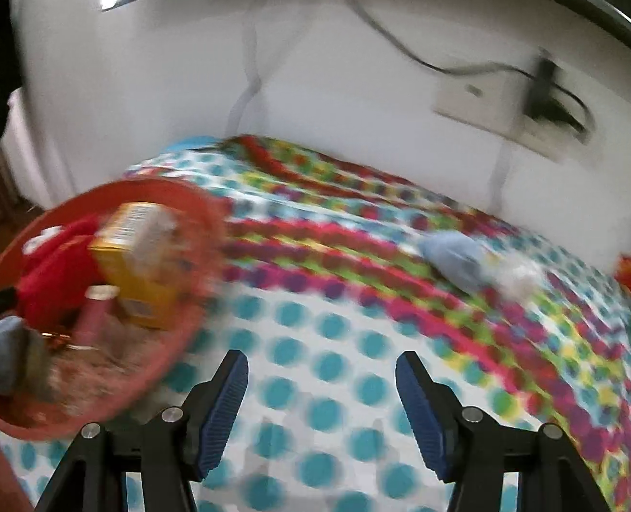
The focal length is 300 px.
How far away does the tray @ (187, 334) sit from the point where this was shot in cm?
17 cm
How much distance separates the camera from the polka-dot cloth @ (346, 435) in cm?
16 cm
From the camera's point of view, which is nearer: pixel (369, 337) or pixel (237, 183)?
Pixel (369, 337)
